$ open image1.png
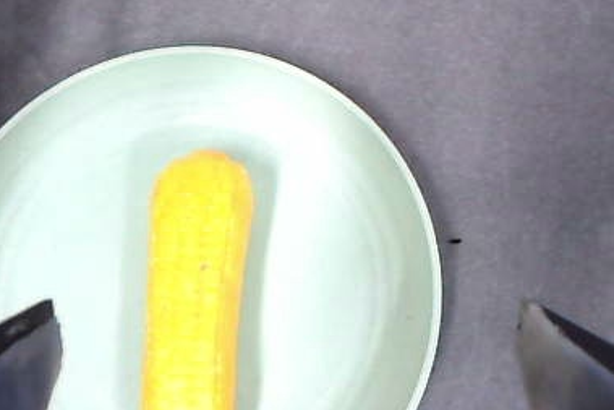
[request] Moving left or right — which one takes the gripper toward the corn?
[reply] Left
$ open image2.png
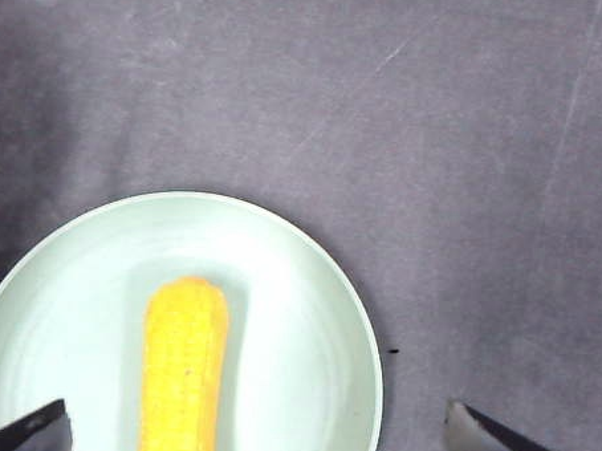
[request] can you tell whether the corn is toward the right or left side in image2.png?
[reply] Left
